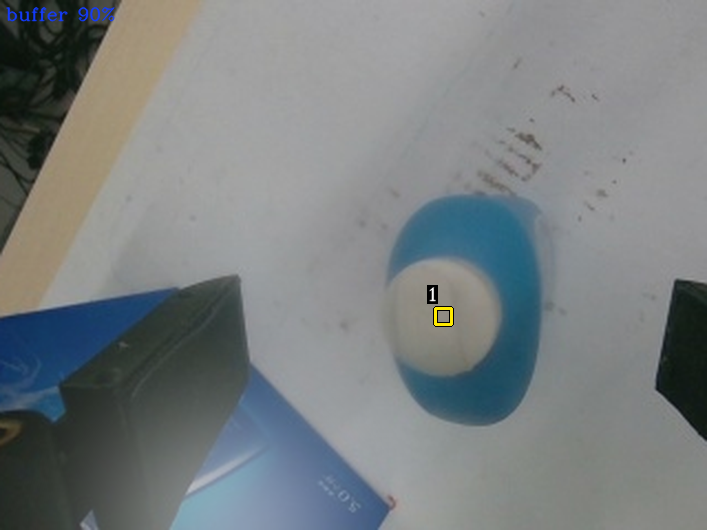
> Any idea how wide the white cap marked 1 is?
3.1 centimeters.
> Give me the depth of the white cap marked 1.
12.3 centimeters.
